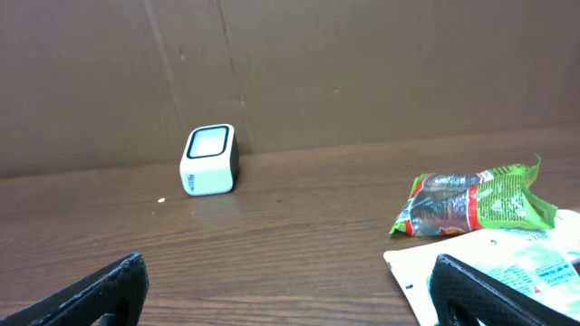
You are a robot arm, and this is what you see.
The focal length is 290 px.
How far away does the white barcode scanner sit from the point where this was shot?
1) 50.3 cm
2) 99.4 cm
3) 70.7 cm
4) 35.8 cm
1
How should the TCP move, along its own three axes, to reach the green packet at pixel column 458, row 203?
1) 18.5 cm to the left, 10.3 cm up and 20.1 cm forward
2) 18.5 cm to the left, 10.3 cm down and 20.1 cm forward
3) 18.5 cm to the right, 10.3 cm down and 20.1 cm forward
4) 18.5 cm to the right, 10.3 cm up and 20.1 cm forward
3
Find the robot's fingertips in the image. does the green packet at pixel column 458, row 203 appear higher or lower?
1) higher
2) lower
1
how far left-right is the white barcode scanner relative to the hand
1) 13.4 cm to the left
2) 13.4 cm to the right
1
